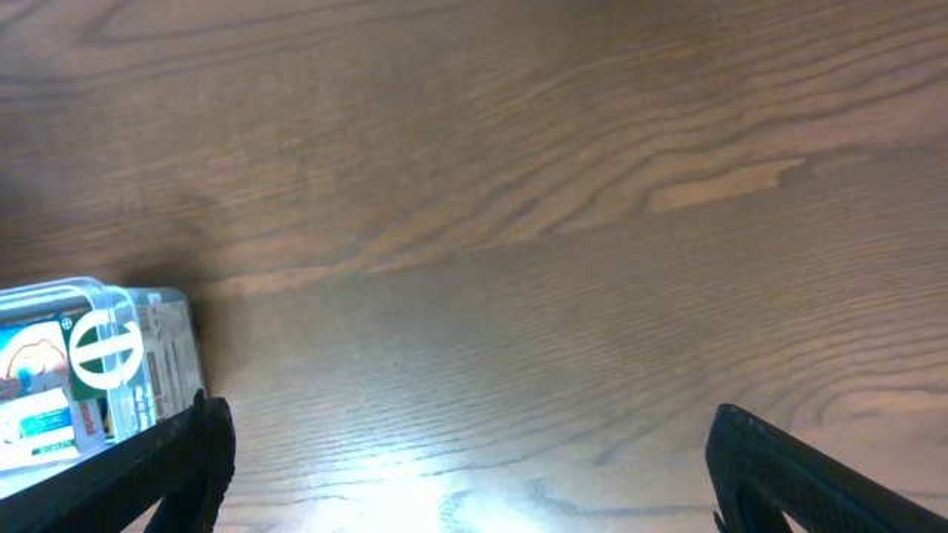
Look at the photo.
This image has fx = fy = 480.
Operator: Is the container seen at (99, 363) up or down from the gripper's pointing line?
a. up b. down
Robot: b
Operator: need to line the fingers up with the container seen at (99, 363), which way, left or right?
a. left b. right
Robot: a
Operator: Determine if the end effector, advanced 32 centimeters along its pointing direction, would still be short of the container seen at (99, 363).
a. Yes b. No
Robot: b
